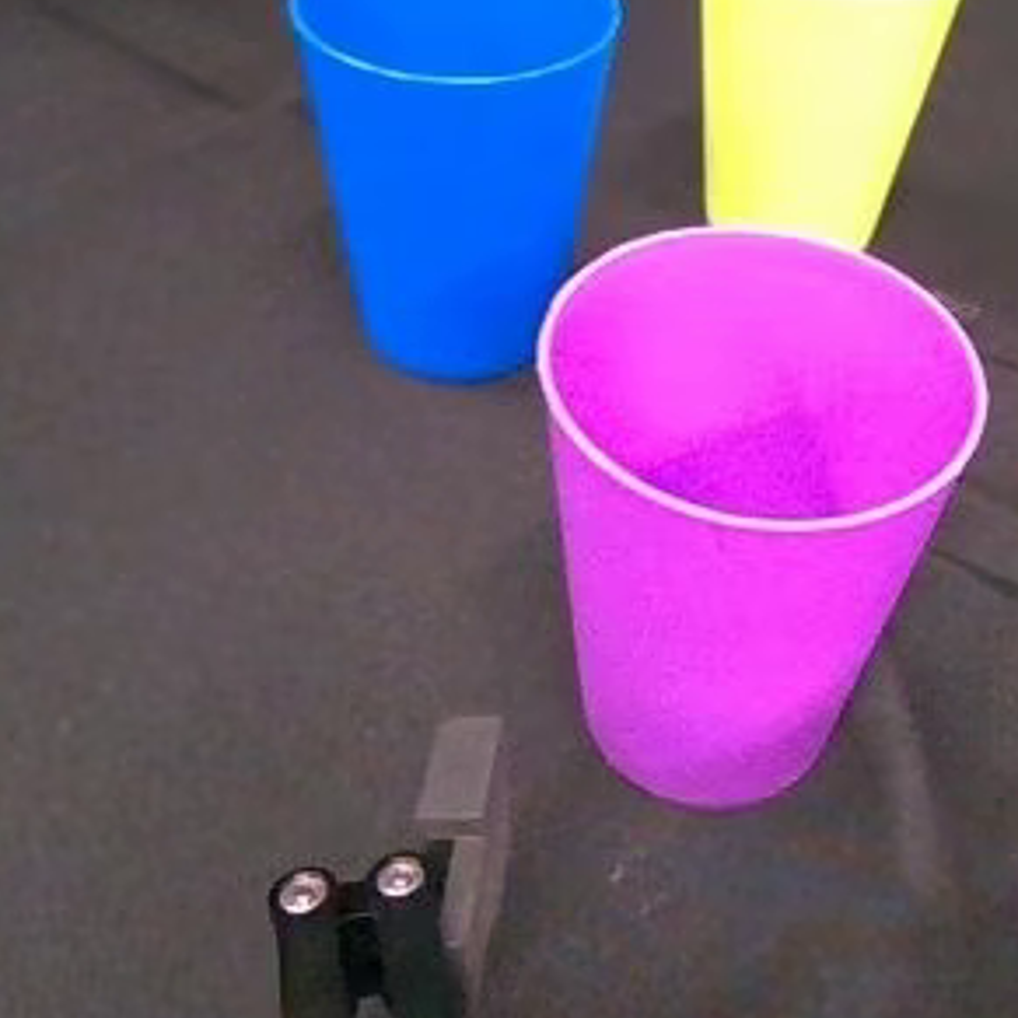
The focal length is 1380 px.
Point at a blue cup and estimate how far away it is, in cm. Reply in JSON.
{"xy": [456, 145], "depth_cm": 25.4}
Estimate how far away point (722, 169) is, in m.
0.34
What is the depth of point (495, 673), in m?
0.25
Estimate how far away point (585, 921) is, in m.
0.21
